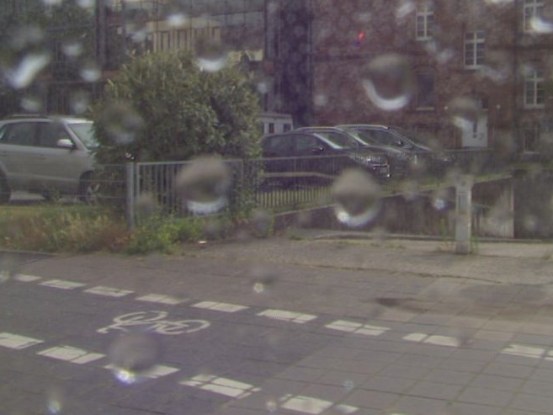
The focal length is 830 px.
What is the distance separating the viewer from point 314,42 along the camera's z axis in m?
49.4

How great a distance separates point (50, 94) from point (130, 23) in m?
9.69

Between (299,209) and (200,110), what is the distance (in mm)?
3192

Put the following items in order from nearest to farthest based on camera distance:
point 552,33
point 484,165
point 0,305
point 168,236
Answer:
point 0,305
point 168,236
point 484,165
point 552,33

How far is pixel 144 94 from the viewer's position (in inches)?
486

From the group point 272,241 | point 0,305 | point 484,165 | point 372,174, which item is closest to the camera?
point 0,305

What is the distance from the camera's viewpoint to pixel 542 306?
7565mm

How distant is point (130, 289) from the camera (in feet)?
27.6

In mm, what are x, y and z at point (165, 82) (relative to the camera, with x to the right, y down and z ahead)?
(-1703, -1849, 12547)

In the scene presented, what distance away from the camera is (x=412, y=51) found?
46587 millimetres

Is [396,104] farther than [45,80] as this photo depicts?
No

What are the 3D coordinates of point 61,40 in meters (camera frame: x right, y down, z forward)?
(-15.77, -11.80, 59.95)

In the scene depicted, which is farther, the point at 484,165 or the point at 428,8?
the point at 428,8

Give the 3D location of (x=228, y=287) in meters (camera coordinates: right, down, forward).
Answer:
(-0.50, 0.78, 8.56)

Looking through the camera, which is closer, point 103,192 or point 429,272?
point 429,272

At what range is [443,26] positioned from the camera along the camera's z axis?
4490cm

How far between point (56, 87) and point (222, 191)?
50.7 m

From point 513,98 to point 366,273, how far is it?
121 ft

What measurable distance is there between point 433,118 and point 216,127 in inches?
1372

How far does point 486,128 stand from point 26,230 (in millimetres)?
36537

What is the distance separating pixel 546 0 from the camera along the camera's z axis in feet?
140

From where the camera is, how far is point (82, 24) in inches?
2300

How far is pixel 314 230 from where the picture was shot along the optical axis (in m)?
14.6
